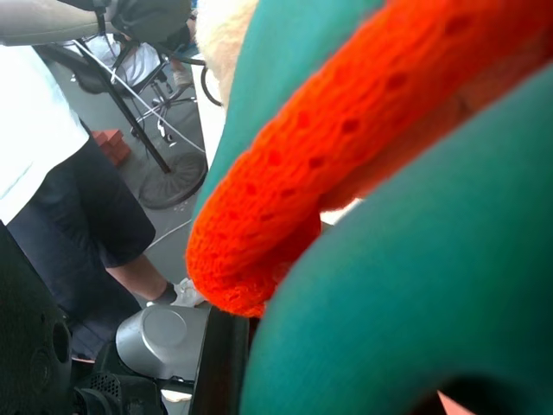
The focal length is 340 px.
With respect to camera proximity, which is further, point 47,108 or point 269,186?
point 47,108

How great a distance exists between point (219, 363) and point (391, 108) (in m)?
0.052

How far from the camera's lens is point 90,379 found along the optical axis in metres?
0.330

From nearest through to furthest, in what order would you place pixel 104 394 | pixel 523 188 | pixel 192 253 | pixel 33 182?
pixel 523 188, pixel 192 253, pixel 104 394, pixel 33 182

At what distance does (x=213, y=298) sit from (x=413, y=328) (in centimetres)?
3.6

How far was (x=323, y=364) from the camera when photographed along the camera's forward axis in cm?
4.9

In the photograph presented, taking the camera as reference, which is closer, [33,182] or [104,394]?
[104,394]

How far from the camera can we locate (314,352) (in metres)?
0.050

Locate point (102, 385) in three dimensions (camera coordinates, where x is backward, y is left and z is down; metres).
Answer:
(-0.322, 0.161, 0.170)

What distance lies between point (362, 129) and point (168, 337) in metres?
0.392

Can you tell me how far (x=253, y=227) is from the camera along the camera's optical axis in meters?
0.055

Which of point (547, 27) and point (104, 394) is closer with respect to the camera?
point (547, 27)

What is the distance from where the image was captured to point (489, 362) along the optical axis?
4.6 cm

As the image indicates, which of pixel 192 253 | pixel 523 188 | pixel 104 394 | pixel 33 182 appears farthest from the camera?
pixel 33 182

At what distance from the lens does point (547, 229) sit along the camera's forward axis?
0.039 metres

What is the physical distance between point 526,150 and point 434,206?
0.012 m

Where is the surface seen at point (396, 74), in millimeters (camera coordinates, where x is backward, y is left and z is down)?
(-41, -15, -16)

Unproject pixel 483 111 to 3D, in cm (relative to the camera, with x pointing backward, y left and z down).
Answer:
(-4.4, -2.8, -1.2)

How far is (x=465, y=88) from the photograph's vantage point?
43mm

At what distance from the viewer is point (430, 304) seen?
0.144ft

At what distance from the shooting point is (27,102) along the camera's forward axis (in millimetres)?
518
